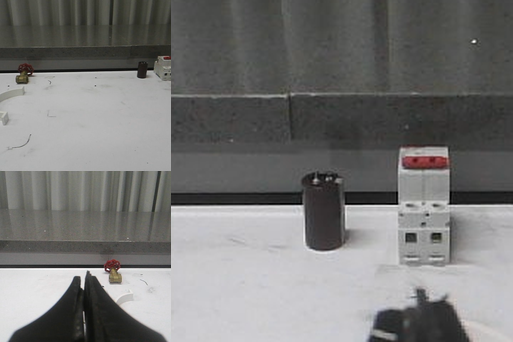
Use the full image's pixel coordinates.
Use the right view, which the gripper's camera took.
How wide is the cylinder at (323,209) from the gripper's point of view (mm)? Format: JSON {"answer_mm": 28}
how big is the cylinder at (323,209) lengthwise
[mm] Format: JSON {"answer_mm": 58}
I want to know how far the cylinder at (323,209) is from the camera. [mm] Format: JSON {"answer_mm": 517}
